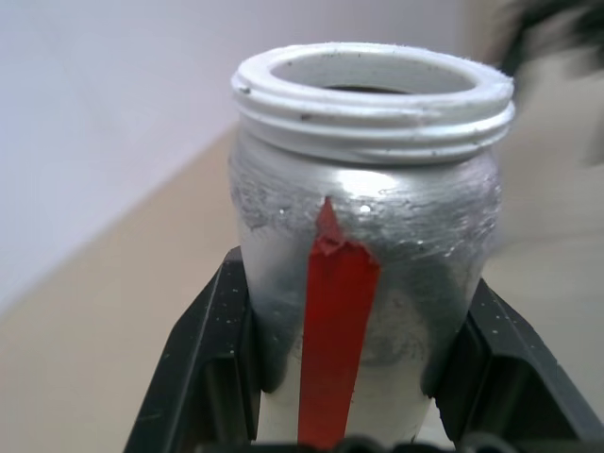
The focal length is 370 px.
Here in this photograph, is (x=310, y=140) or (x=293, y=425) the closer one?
(x=310, y=140)

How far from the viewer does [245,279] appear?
2.82 inches

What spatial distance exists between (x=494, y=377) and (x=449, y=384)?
0.034 ft

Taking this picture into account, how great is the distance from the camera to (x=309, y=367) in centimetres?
6.2

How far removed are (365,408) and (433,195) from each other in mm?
41

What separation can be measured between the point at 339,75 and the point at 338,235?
32 mm

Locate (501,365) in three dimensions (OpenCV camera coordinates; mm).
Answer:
(32, 23, 60)

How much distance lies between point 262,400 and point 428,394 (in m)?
0.034

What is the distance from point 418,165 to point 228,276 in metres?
0.041

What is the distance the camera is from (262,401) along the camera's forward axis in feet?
0.255

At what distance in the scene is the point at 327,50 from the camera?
0.217 feet

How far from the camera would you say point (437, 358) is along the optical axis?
65 mm

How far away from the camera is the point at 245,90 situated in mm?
54

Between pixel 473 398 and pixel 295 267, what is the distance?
1.56 inches

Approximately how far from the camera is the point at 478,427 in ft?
0.215

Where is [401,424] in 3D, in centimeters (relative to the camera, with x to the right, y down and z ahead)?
(2.0, 3.9, 7.3)

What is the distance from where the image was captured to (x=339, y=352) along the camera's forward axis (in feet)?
0.196

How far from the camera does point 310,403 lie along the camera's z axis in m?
0.066

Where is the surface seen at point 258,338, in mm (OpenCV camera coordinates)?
(-8, 21, 69)
